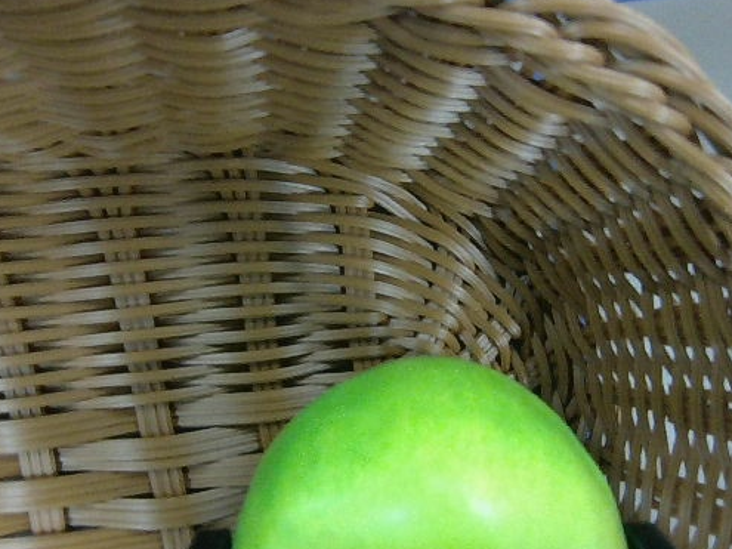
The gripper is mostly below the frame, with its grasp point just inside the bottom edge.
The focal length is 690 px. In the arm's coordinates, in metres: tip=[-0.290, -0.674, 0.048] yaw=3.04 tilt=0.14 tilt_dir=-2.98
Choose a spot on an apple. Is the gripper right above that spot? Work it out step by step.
Apple: at (429, 512)
Going straight down, the gripper lands at: (421, 546)
Offset right in the image: about -0.006 m
Offset up in the image: about 0.023 m
Image right, in the arm's axes = (cos(yaw), sin(yaw)) = (cos(3.04), sin(3.04)) = (-0.995, 0.101)
Image up, in the arm's axes = (-sin(yaw), cos(yaw)) = (-0.101, -0.995)
Move = offset right * image right + offset up * image up = -0.006 * (-0.995, 0.101) + 0.023 * (-0.101, -0.995) = (0.004, -0.023) m
Target = tip + move = (-0.290, -0.674) + (0.004, -0.023) = (-0.286, -0.697) m
Distance to move = sqrt(0.004^2 + (-0.023)^2) = 0.023 m
Lined up (within 0.02 m)? 0.023 >= 0.02, so no
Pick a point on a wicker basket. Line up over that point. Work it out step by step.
Wicker basket: at (209, 181)
Going straight down, the gripper lands at: (421, 546)
Offset right in the image: about -0.048 m
Offset up in the image: about 0.088 m
Image right, in the arm's axes = (cos(yaw), sin(yaw)) = (cos(3.04), sin(3.04)) = (-0.995, 0.101)
Image up, in the arm's axes = (-sin(yaw), cos(yaw)) = (-0.101, -0.995)
Move = offset right * image right + offset up * image up = -0.048 * (-0.995, 0.101) + 0.088 * (-0.101, -0.995) = (0.039, -0.092) m
Target = tip + move = (-0.290, -0.674) + (0.039, -0.092) = (-0.251, -0.766) m
Distance to move = sqrt(0.039^2 + (-0.092)^2) = 0.100 m
Already lined up (within 0.02 m)? 0.100 >= 0.02, so no
